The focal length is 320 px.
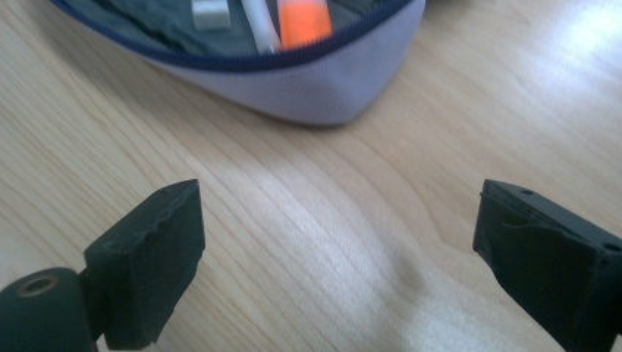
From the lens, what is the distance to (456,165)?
146 millimetres

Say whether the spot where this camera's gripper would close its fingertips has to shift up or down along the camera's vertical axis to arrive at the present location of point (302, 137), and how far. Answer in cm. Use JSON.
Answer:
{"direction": "up", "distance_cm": 2.4}

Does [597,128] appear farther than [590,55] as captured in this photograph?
No

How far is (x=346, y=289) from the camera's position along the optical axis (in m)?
0.117

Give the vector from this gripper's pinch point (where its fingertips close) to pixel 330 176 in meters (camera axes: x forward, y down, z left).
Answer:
(0.025, -0.006, 0.000)

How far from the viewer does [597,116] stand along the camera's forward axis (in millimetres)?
167

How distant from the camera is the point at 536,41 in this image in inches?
7.52

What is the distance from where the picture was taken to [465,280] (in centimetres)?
12.2

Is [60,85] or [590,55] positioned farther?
[590,55]

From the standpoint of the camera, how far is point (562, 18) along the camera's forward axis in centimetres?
20.4

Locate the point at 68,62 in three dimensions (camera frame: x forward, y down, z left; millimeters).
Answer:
(156, -56, 119)

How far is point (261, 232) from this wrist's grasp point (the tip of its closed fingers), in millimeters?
34

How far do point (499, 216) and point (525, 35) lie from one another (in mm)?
169

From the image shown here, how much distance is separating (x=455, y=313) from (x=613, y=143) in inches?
5.02

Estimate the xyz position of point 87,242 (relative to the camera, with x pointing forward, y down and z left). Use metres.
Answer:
(0.118, 0.025, 0.083)

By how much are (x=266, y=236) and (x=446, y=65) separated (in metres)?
0.135

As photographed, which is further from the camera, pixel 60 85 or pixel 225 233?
pixel 60 85

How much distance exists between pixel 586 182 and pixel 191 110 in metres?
0.186

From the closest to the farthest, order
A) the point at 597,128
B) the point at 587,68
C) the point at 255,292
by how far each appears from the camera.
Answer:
1. the point at 255,292
2. the point at 597,128
3. the point at 587,68

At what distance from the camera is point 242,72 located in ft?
0.386

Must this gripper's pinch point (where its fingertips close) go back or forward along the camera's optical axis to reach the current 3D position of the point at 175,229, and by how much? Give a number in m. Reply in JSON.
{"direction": "back", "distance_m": 0.037}

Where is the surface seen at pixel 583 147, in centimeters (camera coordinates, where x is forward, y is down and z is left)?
(15.6, -1.4, -13.5)

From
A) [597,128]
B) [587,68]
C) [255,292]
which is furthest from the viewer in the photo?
[587,68]

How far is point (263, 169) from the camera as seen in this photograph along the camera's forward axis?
0.449 ft

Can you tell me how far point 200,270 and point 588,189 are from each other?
0.173 meters

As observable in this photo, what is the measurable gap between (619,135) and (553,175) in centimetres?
5.1

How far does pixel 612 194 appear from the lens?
5.71 inches
